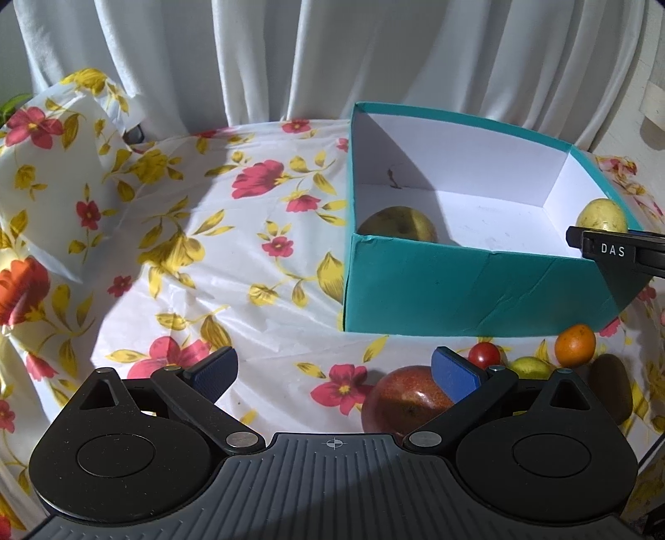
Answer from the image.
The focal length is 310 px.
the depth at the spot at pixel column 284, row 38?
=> 34.9 centimeters
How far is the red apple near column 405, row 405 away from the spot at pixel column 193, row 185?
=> 36.0 centimeters
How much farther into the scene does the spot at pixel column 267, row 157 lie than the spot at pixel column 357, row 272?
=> 22.9 centimeters
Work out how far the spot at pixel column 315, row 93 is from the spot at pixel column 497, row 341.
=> 42.0 centimeters
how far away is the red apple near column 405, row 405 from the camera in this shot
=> 16.2 centimeters
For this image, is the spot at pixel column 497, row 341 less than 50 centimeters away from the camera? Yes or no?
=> yes
